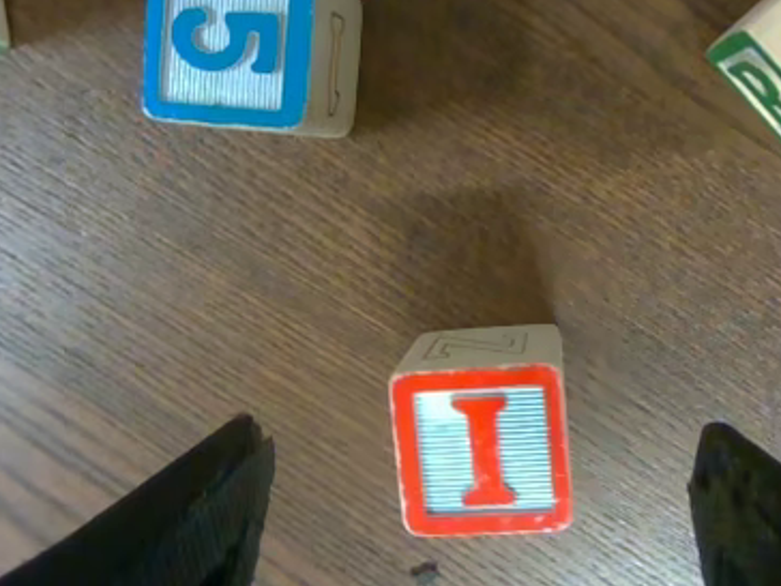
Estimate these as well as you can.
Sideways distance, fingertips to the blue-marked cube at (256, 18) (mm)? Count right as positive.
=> -38
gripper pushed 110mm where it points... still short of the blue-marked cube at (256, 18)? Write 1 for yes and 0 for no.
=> 0
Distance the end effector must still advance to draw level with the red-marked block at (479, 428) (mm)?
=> 20
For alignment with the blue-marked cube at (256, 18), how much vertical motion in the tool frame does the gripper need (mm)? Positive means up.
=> +51
